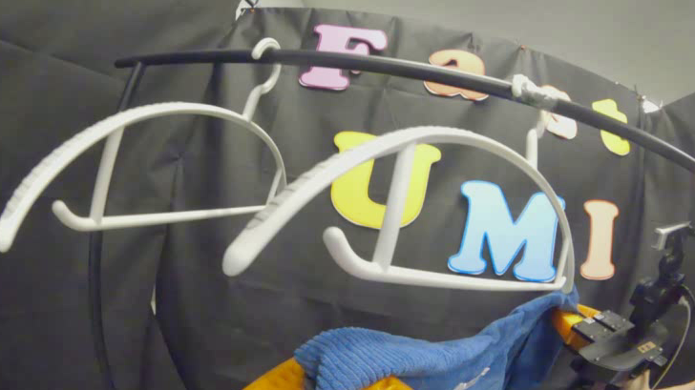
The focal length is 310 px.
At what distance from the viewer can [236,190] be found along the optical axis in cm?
99.3

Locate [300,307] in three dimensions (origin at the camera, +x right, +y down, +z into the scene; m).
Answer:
(-0.155, 0.436, 0.965)

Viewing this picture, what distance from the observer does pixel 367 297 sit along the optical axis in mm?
964

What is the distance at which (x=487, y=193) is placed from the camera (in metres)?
1.018

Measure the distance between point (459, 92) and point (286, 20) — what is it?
0.852 metres

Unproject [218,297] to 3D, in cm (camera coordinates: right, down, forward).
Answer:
(-45.9, 42.5, 97.1)

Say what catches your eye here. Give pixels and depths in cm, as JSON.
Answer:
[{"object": "clothes rail", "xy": [380, 68], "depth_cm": 26.3}]

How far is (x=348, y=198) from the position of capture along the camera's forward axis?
104.6cm

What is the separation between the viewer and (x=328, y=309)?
3.156 feet

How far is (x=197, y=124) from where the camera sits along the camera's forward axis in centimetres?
100.7

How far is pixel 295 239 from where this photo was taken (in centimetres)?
99.9

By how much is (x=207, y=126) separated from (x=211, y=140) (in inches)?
2.64

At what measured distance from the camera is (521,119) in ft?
3.522

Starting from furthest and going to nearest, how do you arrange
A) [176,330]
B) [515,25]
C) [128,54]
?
1. [515,25]
2. [176,330]
3. [128,54]

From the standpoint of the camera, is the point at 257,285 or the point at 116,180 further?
the point at 257,285

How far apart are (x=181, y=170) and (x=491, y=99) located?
4.089ft

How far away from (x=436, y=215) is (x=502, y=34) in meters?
2.569
